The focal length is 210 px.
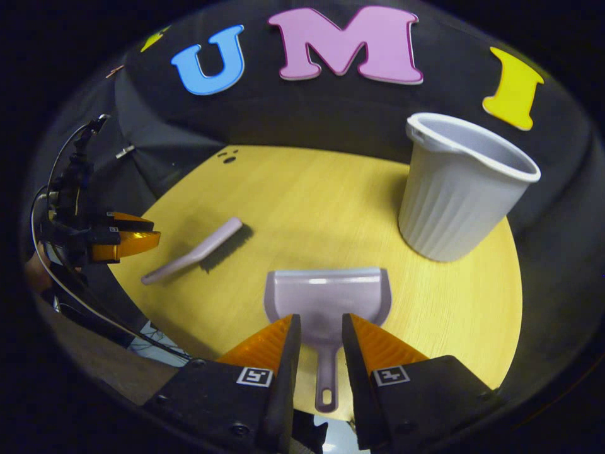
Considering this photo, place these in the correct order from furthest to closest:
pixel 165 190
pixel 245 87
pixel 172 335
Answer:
pixel 165 190, pixel 245 87, pixel 172 335

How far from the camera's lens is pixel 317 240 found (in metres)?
0.375

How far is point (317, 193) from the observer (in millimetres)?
480

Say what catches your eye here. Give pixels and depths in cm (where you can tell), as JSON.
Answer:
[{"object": "broom", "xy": [199, 251], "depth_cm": 31.7}, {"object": "lilac dustpan", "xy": [328, 296]}, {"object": "white ribbed garbage bin", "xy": [457, 189]}]

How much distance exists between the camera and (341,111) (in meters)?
0.489

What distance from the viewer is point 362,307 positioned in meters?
0.254

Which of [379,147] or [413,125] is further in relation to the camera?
[379,147]

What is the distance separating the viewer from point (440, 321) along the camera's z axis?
22.0cm

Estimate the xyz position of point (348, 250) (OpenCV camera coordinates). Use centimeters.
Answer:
(8.1, 4.8, 34.9)

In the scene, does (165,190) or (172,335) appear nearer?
(172,335)

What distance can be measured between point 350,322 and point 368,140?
1.929 ft

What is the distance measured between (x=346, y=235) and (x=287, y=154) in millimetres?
463

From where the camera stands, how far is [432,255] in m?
0.288

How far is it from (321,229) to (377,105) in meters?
0.409

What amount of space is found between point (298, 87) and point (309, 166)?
28.6cm

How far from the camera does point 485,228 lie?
0.201 meters

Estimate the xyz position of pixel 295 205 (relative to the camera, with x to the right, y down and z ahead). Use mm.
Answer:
(-17, -56, 458)

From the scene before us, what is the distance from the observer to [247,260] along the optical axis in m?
0.363
